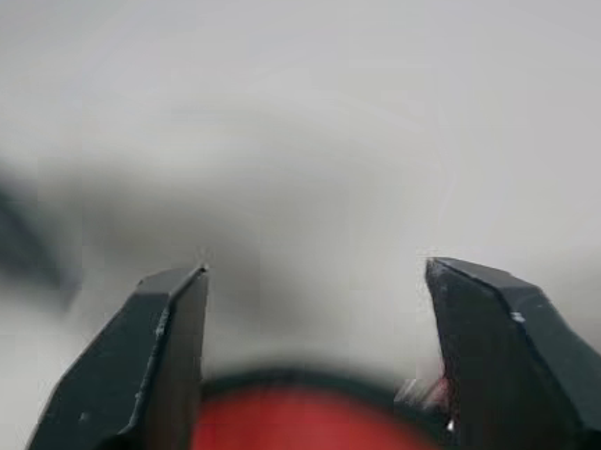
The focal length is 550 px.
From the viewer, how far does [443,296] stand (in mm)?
100

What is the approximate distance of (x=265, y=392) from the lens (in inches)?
6.93

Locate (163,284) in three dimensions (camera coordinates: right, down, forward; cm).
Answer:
(-2.1, 0.9, 8.2)

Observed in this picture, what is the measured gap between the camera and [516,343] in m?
0.072

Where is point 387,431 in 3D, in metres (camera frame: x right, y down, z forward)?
(0.025, 0.060, 0.162)

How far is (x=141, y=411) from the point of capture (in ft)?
0.198

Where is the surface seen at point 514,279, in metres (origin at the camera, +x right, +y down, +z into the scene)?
(0.032, 0.008, 0.086)

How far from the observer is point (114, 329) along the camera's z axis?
0.233 feet

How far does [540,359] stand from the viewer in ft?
0.224

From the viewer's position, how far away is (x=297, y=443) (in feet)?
0.541

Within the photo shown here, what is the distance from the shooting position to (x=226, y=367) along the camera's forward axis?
0.194m

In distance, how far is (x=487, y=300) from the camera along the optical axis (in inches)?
3.18
